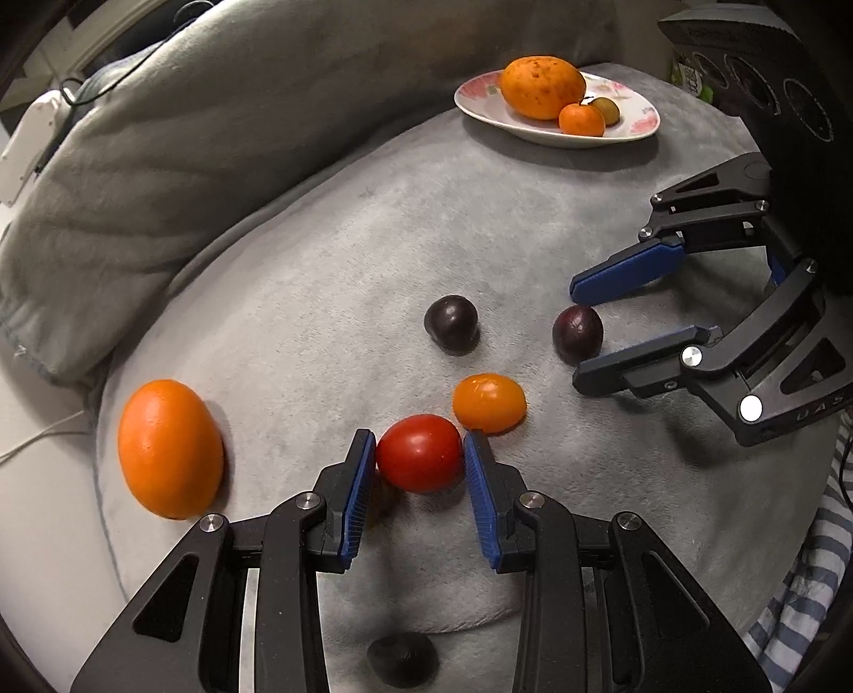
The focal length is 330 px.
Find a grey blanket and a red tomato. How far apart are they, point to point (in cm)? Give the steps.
Grey blanket: at (300, 338), depth ≈ 17.6 cm
Red tomato: at (419, 453), depth ≈ 10.8 cm
Offset in the image plane ≈ 8.0 cm
Depth offset = 17.6 − 10.8 = 6.8 cm
Straight-line distance = √(offset in the image plane² + depth offset²) = √(8.0² + 6.8²) = 10.5 cm
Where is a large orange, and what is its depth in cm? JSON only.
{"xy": [170, 441], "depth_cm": 11.8}
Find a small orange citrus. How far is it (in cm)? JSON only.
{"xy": [579, 119], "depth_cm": 17.3}
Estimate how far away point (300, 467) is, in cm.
14.3
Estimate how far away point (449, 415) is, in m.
0.137
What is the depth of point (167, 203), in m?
0.180
